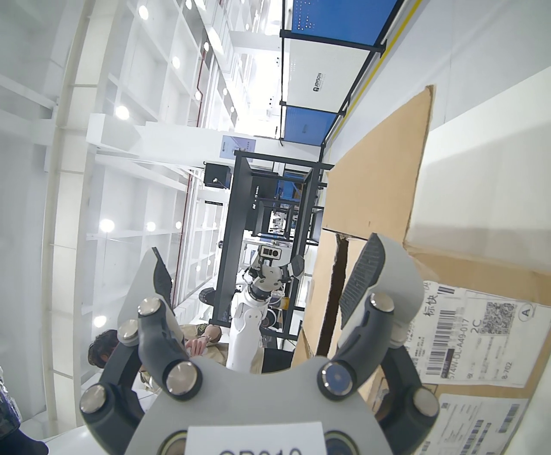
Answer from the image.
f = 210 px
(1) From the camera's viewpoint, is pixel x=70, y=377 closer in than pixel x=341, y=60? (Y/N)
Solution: N
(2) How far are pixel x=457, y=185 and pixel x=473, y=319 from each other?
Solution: 22.1 centimeters
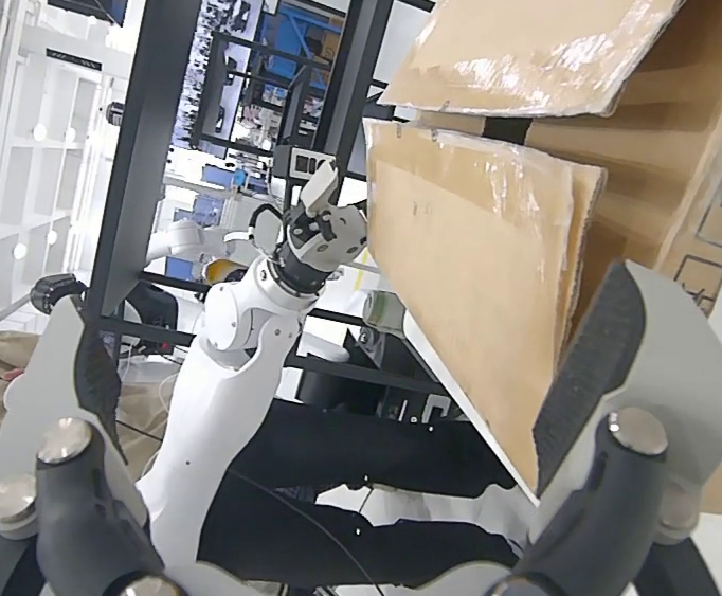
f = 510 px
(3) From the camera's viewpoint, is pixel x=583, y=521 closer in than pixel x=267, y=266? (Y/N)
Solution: Y
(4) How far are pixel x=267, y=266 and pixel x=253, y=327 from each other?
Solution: 8.2 centimeters
